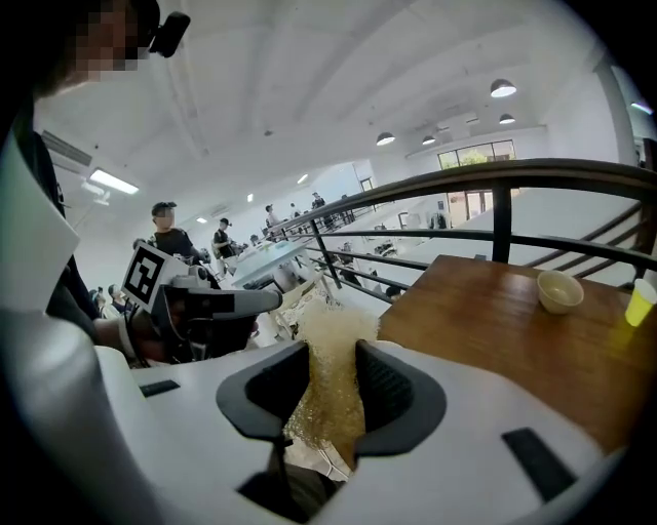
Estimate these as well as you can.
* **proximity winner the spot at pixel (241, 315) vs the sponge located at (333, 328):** The sponge located at (333, 328)
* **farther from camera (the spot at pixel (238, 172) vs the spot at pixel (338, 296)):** The spot at pixel (238, 172)
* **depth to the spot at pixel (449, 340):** 0.25 metres
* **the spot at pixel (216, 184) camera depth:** 2.89 metres
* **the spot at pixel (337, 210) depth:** 1.04 metres
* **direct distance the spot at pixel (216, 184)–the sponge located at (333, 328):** 4.33 metres
